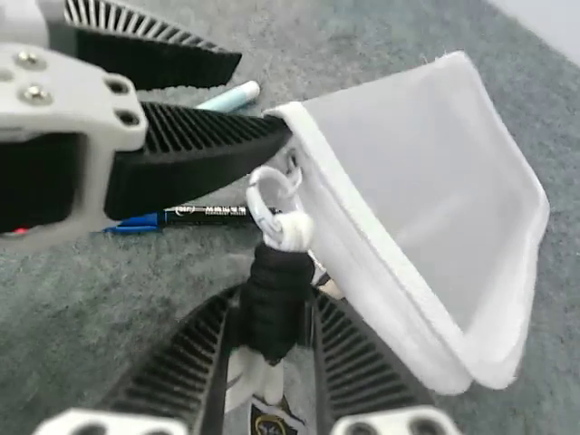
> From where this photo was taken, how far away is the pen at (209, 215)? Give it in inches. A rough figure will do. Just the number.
10
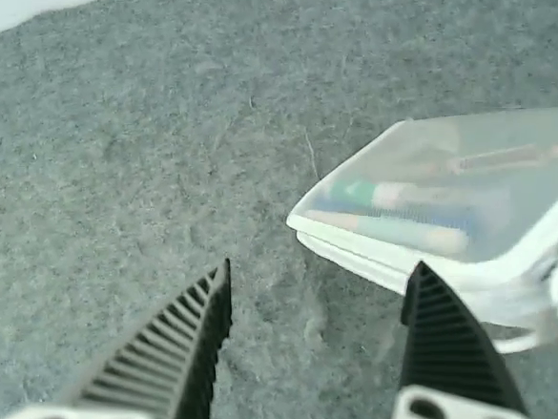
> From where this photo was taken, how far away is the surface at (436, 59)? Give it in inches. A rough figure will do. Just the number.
14
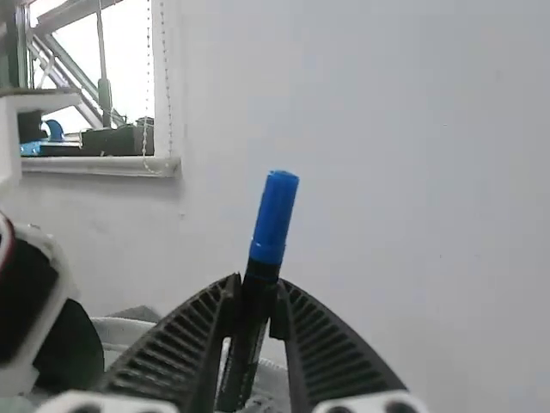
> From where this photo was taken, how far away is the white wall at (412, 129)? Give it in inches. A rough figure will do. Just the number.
16
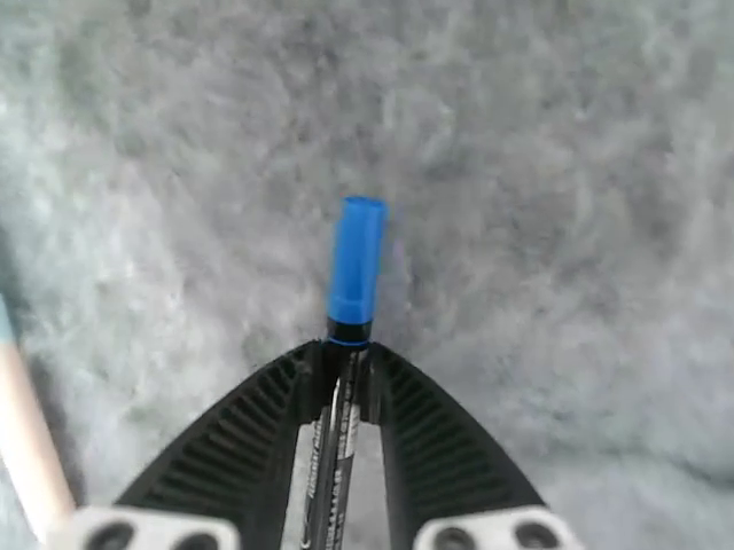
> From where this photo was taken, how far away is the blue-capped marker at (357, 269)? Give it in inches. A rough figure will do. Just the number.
5
